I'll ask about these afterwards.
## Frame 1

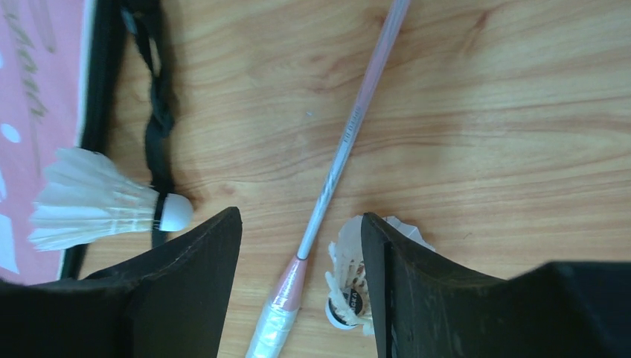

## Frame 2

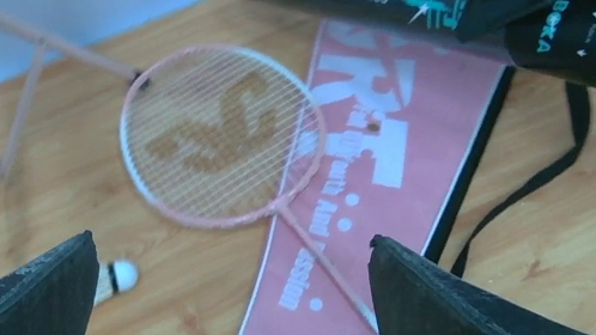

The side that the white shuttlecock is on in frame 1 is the left.
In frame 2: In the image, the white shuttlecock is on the left.
